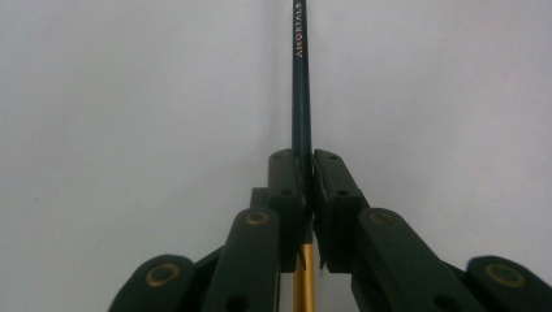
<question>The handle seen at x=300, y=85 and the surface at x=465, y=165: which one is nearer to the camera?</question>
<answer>handle seen at x=300, y=85</answer>
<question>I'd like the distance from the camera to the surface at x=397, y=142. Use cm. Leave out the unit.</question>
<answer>12.9</answer>
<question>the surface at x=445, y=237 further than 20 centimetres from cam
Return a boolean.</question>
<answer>False</answer>
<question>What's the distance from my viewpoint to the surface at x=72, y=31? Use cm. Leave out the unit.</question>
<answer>12.2</answer>
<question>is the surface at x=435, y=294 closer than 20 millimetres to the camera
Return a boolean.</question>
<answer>False</answer>
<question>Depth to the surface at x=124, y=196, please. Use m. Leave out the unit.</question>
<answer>0.115</answer>
